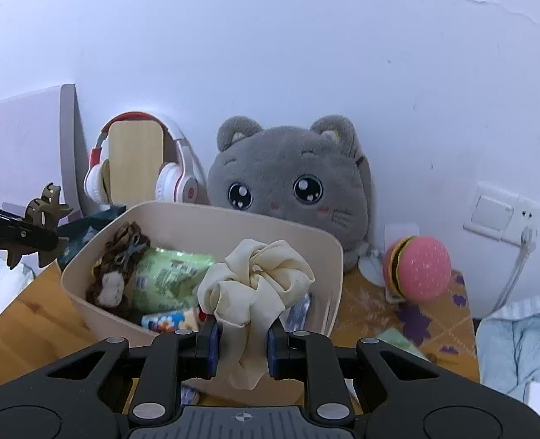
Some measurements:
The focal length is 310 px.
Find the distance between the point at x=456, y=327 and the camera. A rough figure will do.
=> Roughly 0.39 m.
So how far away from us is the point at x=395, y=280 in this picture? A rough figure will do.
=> The point at x=395, y=280 sits about 0.39 m away.
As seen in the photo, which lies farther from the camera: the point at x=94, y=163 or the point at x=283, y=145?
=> Looks like the point at x=94, y=163.
